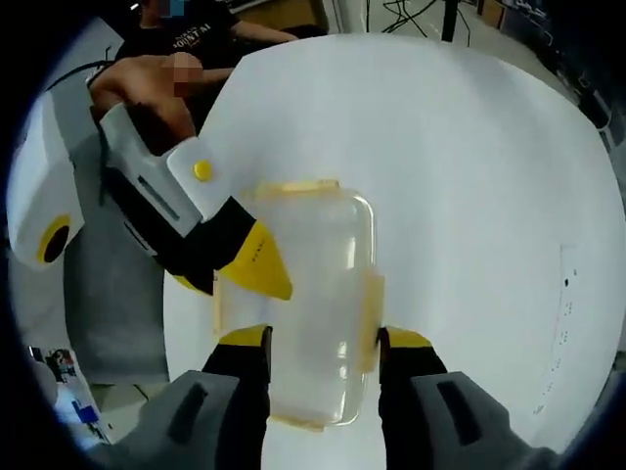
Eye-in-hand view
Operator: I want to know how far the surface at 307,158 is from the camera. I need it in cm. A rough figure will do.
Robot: 22
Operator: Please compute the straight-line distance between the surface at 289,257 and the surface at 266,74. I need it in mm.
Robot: 339
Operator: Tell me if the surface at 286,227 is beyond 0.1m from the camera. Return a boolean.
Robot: true
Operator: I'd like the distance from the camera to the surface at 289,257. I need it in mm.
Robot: 196
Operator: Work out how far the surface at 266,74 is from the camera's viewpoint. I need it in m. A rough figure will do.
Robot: 0.28
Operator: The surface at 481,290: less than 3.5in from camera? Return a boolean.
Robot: false
